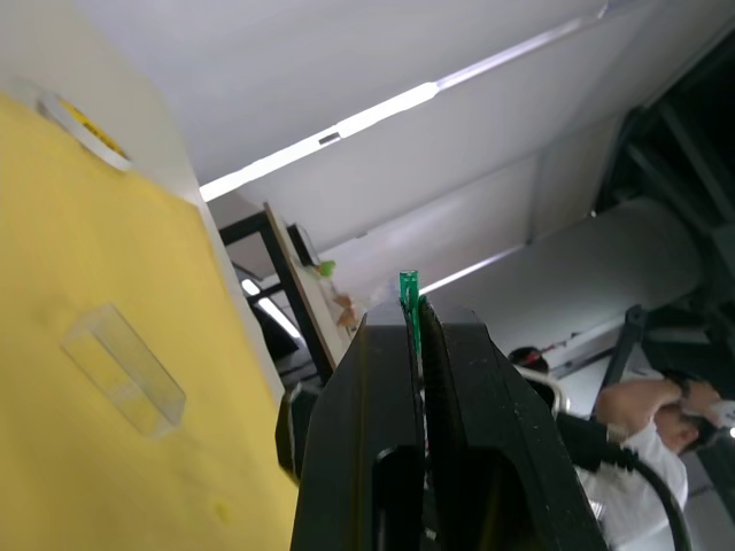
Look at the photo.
> What distance separates the spot at column 64, row 110 from the camera? [cm] A rough figure will do.
I'd estimate 39 cm.
> Give me the range from the camera to the spot at column 130, row 173. [cm] A rough figure will do.
I'd estimate 49 cm.
> Tell me how far it is between the spot at column 62, row 363 and the spot at column 495, row 374. [cm] A rough figure will do.
I'd say 27 cm.
> Estimate depth: the spot at column 502, row 404. [cm] A rough figure will do.
6 cm or so.
> The spot at column 670, row 511 — depth? [cm] A rough figure will do.
Depth: 17 cm.
> Answer this for the image: the spot at column 62, row 363 closer to the camera than the spot at column 187, row 184?
Yes
> Has the spot at column 495, row 374 got more than 11 cm of space between it and the camera?
No
